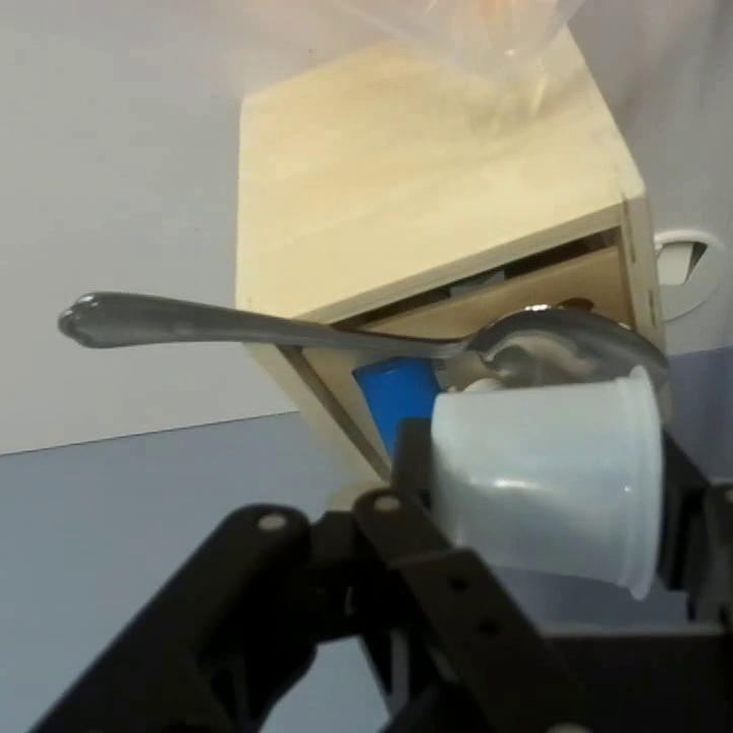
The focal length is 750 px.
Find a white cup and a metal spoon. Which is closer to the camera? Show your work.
White cup: pixel (546, 500), depth ~ 14.8 cm
Metal spoon: pixel (546, 344), depth ~ 27.5 cm
Depths: 14.8 < 27.5
Closer: white cup
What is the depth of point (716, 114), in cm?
37.2
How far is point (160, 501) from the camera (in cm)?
51.0
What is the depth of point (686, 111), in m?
0.368
